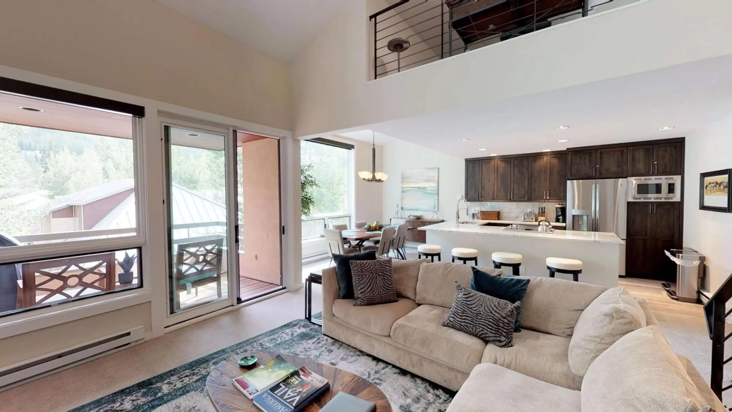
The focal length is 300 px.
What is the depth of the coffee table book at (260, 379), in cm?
174.7
